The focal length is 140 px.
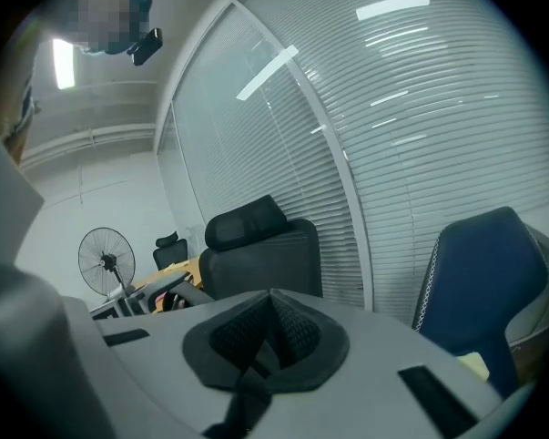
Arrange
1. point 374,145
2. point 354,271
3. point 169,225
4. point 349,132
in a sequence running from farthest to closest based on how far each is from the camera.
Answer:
point 169,225
point 354,271
point 349,132
point 374,145

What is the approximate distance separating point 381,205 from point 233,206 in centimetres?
72.5

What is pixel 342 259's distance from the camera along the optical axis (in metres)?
0.498

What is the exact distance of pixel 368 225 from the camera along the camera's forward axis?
1.331 ft

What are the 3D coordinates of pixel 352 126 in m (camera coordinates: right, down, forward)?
(0.239, -0.285, 0.341)

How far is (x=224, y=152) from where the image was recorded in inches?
27.99

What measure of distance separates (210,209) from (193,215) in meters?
0.392

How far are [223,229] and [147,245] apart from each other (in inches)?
75.00

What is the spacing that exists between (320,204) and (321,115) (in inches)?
11.91

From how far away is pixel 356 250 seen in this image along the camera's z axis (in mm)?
455

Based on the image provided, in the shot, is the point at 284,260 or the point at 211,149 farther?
the point at 211,149

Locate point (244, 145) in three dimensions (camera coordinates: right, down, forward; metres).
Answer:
(-0.145, -0.360, 0.613)

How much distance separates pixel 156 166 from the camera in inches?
67.10

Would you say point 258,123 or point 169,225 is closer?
point 258,123

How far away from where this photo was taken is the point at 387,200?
13.78 inches

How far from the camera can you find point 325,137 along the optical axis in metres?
0.380

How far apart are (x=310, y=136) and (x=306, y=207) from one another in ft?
0.858

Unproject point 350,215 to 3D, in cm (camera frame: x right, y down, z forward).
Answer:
(25.8, -1.5, 43.6)

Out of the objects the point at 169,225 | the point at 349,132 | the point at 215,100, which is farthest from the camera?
the point at 169,225

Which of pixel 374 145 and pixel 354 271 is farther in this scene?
pixel 354 271

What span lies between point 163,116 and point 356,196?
2.111 m

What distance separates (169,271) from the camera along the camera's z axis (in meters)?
0.959

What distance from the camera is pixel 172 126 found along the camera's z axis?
3.450 feet
